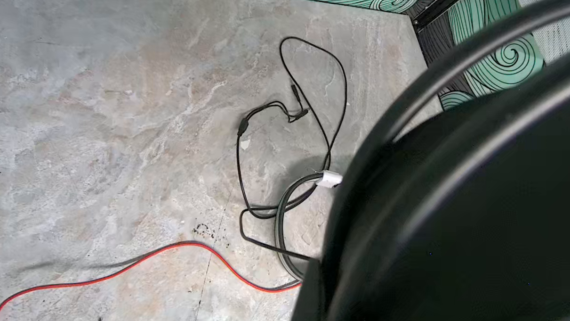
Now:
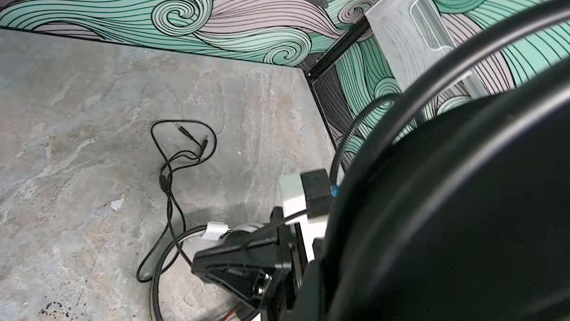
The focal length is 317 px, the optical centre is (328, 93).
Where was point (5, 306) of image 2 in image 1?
[168, 221]
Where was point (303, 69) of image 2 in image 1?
[410, 16]
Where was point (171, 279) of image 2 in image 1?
[291, 217]
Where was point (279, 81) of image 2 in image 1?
[386, 30]
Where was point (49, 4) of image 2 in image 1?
out of view
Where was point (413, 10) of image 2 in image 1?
out of view
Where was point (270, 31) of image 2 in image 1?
out of view
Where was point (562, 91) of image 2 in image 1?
on the gripper
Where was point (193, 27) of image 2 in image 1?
out of view
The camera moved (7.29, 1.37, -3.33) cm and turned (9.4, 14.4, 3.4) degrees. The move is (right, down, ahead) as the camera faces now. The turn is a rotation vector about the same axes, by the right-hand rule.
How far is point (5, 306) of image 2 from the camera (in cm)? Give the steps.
In image 1: (168, 221)
Lens distortion: small, but non-square pixels can throw off triangulation
Depth by eye ~ 37.9 cm
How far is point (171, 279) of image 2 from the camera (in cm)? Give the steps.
In image 1: (291, 217)
Lens distortion: small, but non-square pixels can throw off triangulation
Depth by eye ~ 50.5 cm
